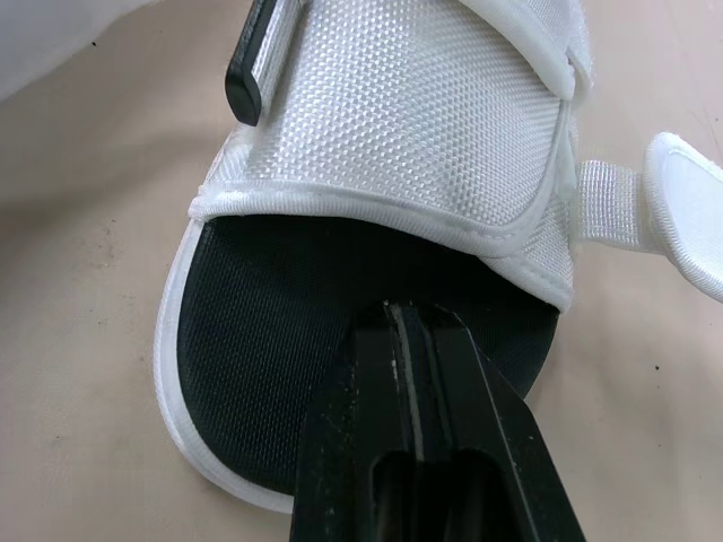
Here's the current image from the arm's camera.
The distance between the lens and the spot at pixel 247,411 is 86 millimeters.
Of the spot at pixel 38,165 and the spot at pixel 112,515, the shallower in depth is the spot at pixel 112,515.
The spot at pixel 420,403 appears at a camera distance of 60 millimeters.
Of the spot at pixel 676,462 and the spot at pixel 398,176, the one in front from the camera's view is the spot at pixel 398,176.
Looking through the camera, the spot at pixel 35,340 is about 88 millimeters away.
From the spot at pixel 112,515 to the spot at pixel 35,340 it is 38 millimeters.
